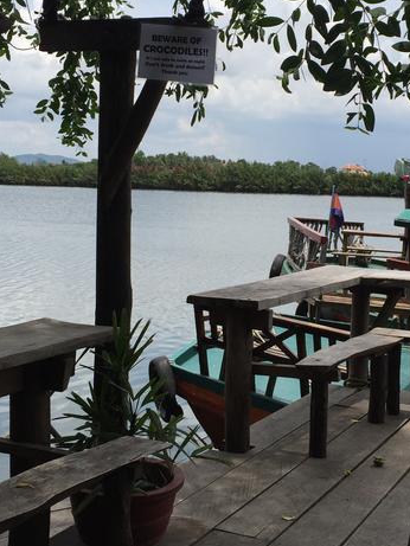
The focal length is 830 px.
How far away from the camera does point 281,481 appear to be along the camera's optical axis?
4016 millimetres

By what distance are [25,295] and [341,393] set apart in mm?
12363

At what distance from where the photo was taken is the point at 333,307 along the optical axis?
10732mm

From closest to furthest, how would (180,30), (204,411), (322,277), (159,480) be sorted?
(159,480)
(180,30)
(322,277)
(204,411)

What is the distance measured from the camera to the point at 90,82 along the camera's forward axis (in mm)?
7640

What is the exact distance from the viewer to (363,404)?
18.1 feet

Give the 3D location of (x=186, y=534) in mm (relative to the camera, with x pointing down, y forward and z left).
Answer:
(1041, 3367, 70)

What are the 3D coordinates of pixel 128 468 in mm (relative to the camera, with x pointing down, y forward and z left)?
(645, 2793, 251)

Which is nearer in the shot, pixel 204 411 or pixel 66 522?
pixel 66 522

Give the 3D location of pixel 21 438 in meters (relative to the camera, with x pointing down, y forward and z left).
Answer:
(0.62, 3.21, 0.69)

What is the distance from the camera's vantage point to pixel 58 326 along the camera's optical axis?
3.48 metres

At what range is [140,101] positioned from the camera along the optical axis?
4.17 m

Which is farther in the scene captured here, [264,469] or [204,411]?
[204,411]

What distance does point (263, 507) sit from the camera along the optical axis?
3.67 metres

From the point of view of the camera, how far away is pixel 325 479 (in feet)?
13.3

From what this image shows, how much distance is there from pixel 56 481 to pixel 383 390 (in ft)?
9.74

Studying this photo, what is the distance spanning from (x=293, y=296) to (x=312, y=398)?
55 cm

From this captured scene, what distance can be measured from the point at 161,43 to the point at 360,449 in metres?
2.40

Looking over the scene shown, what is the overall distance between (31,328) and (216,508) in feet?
3.69

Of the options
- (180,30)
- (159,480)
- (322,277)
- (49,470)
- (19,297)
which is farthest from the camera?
(19,297)

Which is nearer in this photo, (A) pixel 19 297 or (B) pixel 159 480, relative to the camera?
(B) pixel 159 480

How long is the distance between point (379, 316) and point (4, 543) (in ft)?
10.8

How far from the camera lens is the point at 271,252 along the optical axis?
23471mm
